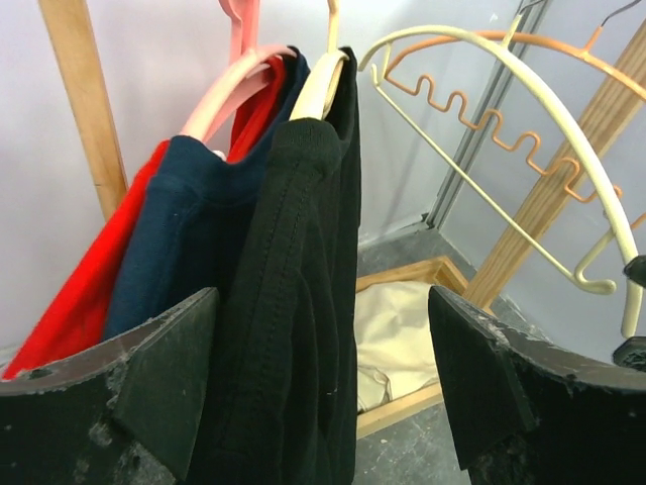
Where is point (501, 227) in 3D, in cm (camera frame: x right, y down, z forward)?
(36.3, -3.0, 82.9)

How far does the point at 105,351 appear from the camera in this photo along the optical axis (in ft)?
0.284

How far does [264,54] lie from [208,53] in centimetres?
22.4

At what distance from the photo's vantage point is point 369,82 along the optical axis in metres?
0.576

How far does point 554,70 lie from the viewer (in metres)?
0.652

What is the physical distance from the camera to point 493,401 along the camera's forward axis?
8.6 cm

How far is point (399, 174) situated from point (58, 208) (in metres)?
0.564

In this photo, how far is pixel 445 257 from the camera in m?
0.791

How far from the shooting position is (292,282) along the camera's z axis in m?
0.138

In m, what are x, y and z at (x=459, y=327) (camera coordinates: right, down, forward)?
(0.036, 0.024, 0.108)

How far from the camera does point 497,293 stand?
2.160 feet

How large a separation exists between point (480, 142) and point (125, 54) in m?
0.664

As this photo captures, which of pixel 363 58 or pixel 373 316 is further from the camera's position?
pixel 373 316

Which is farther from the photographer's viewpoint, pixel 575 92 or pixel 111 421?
pixel 575 92

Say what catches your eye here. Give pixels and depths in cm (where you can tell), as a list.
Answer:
- navy shirt (183, 232): 15.6 cm
- red shirt (92, 293): 13.9 cm
- pink hanger (237, 71)

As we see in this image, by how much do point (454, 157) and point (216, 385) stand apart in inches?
32.15

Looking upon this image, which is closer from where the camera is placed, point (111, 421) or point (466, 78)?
point (111, 421)

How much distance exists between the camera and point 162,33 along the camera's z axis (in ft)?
1.291
